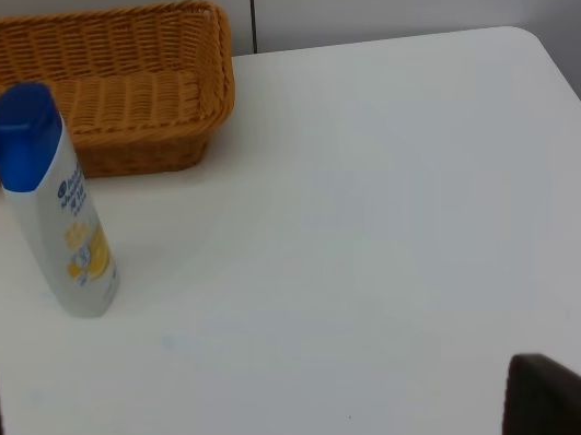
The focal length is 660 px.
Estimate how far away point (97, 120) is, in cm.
63.9
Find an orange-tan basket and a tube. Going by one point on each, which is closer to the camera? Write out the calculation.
Orange-tan basket: pixel (67, 82), depth ≈ 68.7 cm
Tube: pixel (56, 213), depth ≈ 39.2 cm
Comparison: 39.2 < 68.7
Answer: tube
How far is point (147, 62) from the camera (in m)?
0.682
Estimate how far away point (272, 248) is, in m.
0.509
